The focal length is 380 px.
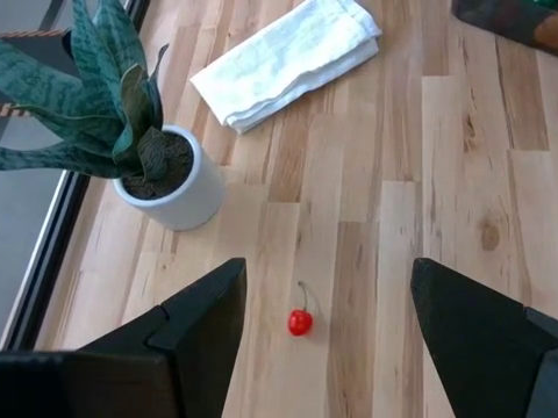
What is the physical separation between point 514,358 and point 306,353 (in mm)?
323

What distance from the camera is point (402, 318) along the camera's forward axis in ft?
1.167

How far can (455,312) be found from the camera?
8.0 centimetres

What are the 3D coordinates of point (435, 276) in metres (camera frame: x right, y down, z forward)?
(0.039, 0.017, 0.090)

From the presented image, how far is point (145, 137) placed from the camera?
305mm

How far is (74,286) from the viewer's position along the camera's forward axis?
1.453ft

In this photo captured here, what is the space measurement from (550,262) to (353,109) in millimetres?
268

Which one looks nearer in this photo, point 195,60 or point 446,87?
point 446,87

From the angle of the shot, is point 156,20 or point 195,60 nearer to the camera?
point 195,60

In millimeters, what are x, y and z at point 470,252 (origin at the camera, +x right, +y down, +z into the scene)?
(193, 44, 366)

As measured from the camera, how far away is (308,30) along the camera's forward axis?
1.634 feet

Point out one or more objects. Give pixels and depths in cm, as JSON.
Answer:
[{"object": "plant", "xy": [161, 174], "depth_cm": 38.0}, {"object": "cherry", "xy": [300, 322], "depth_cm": 35.6}]

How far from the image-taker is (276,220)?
1.387ft

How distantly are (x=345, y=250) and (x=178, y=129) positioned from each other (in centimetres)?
21.6

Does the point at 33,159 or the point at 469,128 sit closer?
the point at 33,159

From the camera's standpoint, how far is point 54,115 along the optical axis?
292 mm

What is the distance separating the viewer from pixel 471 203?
384mm

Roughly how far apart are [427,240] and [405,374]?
0.132m
